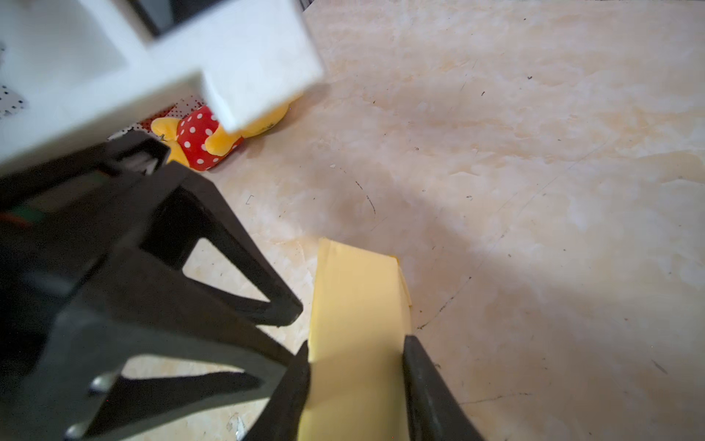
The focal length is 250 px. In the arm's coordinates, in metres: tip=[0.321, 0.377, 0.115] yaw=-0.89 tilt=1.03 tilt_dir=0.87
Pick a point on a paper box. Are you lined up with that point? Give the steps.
Paper box: at (358, 301)
Going straight down, the gripper lands at: (354, 356)
Gap right in the picture: about 0.004 m
Gap up in the picture: about 0.017 m
Picture right, in the arm's axes = (cos(yaw), sin(yaw)) = (cos(-0.89), sin(-0.89)) = (0.629, -0.777)
Picture up, in the arm's axes = (-sin(yaw), cos(yaw)) = (0.777, 0.629)
Move = gap right * picture right + gap up * picture up = 0.004 * (0.629, -0.777) + 0.017 * (0.777, 0.629) = (0.016, 0.008) m
New position = tip + move = (0.321, 0.377) + (0.016, 0.008) = (0.337, 0.385) m
Distance to move = sqrt(0.016^2 + 0.008^2) = 0.018 m
Lined up (within 0.02 m)? 0.018 < 0.02, so yes
